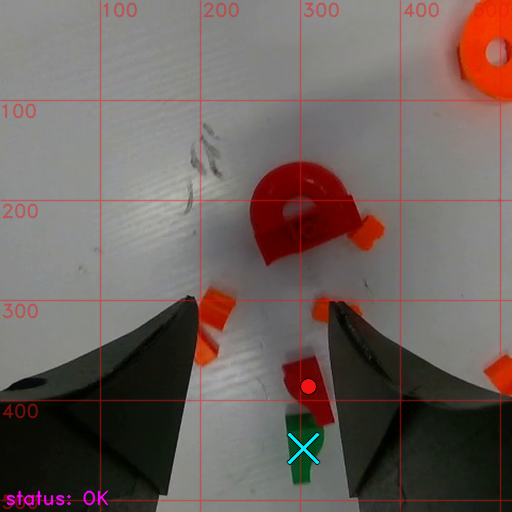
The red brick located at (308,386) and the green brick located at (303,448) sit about 0.035 meters from each other.
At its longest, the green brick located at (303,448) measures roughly 0.035 meters.
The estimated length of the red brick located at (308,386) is 0.035 meters.
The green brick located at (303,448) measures 0.018 meters across.
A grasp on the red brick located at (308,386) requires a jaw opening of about 0.017 meters.
